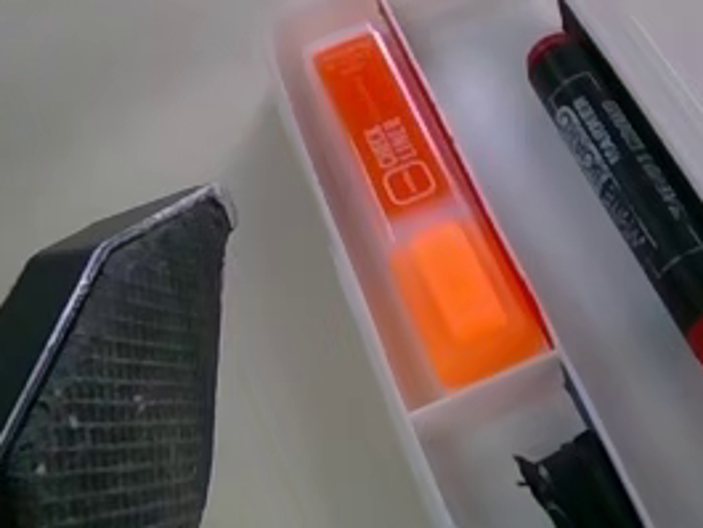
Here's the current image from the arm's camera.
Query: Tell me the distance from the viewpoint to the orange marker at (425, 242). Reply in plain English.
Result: I'd say 24.4 cm.
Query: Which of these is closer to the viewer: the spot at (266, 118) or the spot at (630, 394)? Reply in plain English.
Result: That's the spot at (630, 394).
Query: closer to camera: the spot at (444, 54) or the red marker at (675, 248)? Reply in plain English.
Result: Looks like the red marker at (675, 248).
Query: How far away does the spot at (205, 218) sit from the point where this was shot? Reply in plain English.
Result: 10.4 cm from the camera.
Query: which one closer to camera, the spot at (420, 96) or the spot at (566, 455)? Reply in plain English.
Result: The spot at (566, 455).
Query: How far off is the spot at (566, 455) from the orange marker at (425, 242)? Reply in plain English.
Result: Approximately 5.7 cm.
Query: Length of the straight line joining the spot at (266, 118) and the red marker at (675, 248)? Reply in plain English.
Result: Around 12.2 cm, point to point.
